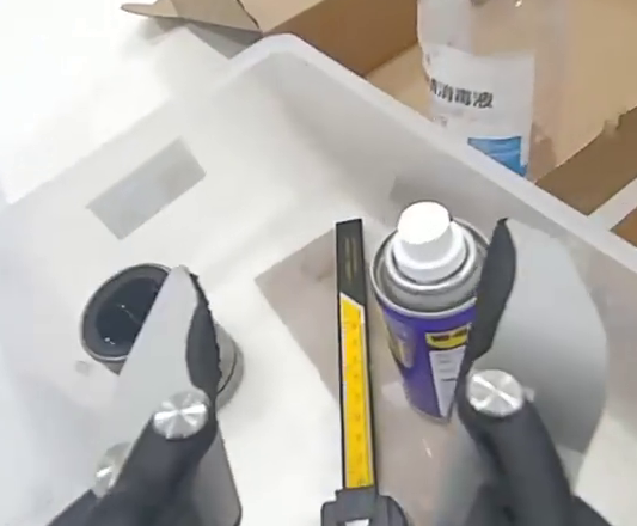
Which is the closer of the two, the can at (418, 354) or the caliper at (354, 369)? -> The can.
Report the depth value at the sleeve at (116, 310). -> 27.0 cm.
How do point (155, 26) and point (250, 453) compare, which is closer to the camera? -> Point (250, 453).
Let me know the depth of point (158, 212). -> 33.4 cm.
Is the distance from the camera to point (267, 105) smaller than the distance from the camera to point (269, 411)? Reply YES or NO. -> NO.
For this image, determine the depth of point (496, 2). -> 22.0 cm.
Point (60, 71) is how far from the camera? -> 56.1 cm.
